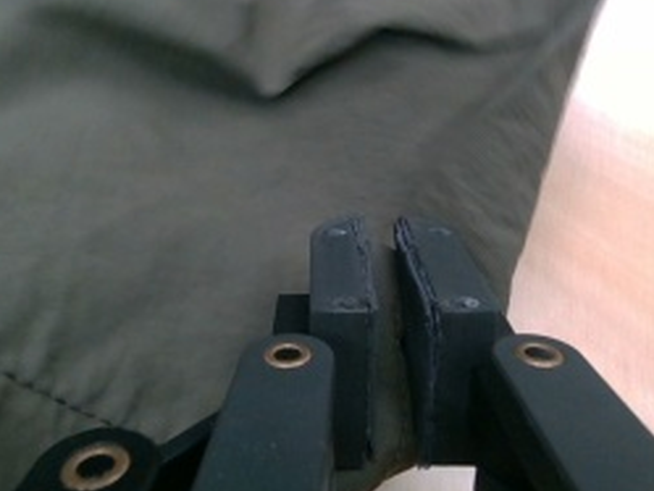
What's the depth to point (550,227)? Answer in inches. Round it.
About 6 in.
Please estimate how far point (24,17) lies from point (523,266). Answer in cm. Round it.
About 15 cm, straight-line.
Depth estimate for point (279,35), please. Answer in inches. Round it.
6 in from the camera.
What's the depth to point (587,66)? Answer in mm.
Roughly 169 mm from the viewpoint.
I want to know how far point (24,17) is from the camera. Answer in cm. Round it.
The camera is 16 cm from point (24,17).
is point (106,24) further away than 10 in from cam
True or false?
false
